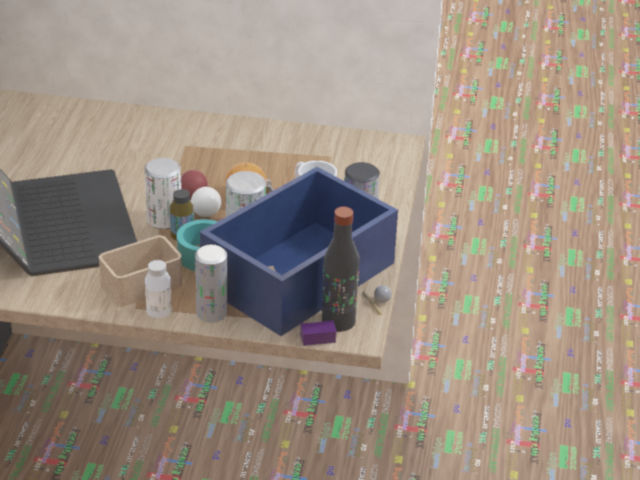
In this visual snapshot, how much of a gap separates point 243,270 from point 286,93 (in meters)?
0.658

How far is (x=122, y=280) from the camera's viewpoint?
8.536 ft

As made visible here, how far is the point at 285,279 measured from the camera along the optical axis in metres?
2.517

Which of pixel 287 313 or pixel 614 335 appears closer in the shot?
pixel 287 313

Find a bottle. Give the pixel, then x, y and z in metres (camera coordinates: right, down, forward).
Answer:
(158, 290), at (-0.277, 0.087, 2.577)

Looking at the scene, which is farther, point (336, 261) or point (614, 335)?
point (614, 335)

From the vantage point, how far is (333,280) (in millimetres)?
2537

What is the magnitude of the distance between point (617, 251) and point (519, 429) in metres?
0.777

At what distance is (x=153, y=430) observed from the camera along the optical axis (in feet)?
11.059

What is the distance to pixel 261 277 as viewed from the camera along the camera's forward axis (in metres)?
2.548

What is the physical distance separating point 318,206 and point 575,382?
1022 millimetres

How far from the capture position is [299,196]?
2.781 metres

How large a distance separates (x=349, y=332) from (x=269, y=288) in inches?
6.52

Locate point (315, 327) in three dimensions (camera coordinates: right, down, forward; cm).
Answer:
(-0.8, 14.9, 256.6)

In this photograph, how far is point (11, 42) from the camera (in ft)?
10.370

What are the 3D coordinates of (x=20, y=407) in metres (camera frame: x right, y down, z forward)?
(-0.682, 0.381, 3.419)

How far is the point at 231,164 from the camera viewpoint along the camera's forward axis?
3018mm
